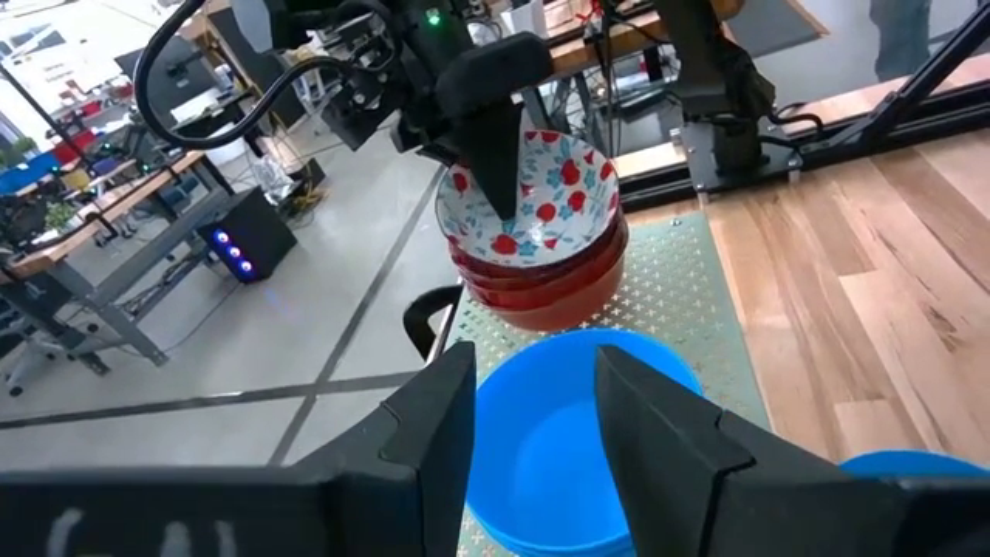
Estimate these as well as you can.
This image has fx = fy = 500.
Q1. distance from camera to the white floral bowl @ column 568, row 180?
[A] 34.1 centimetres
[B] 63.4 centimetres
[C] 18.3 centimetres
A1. A

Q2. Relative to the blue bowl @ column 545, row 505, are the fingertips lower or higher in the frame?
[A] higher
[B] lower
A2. A

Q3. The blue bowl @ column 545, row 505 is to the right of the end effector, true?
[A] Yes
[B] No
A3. A

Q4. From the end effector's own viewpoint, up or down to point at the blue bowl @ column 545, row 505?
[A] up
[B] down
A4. B

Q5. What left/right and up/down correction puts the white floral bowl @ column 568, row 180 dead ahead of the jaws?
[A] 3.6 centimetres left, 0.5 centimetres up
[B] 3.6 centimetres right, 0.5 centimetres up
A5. B

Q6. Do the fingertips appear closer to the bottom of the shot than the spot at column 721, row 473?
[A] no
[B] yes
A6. A

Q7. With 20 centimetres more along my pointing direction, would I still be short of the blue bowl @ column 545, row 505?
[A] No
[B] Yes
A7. A

